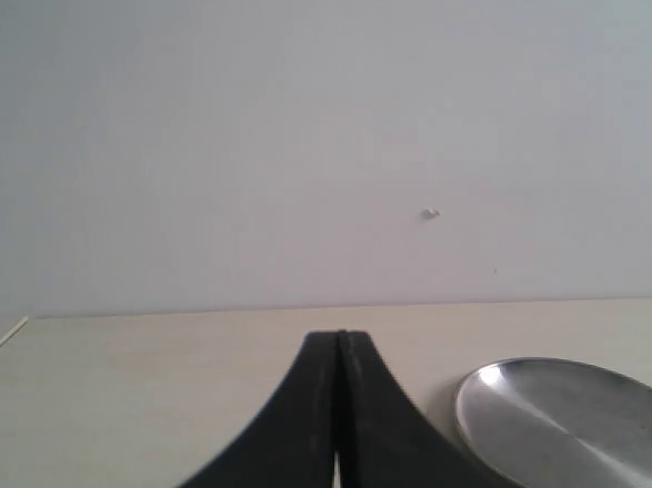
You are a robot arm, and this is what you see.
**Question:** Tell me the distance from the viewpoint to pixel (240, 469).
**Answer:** 2.7 inches

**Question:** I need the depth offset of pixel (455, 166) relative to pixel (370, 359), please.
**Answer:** 21.8 inches

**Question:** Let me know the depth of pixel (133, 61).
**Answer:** 23.5 inches

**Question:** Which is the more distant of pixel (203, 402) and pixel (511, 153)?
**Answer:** pixel (511, 153)

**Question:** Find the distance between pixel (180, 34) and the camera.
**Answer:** 23.1 inches

